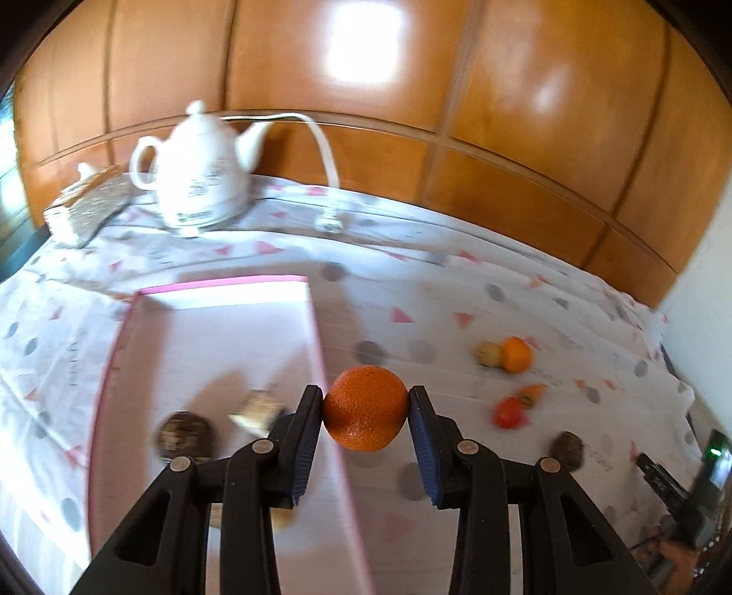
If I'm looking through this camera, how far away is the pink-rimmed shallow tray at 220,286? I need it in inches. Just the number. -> 9.7
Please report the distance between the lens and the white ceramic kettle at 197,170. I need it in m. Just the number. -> 0.282
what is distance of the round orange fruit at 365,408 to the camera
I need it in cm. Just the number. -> 9.9
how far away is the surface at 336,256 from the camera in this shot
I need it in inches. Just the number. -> 13.0
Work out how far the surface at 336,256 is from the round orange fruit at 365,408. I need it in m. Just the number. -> 0.256
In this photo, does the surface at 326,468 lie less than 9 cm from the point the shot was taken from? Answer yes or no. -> no
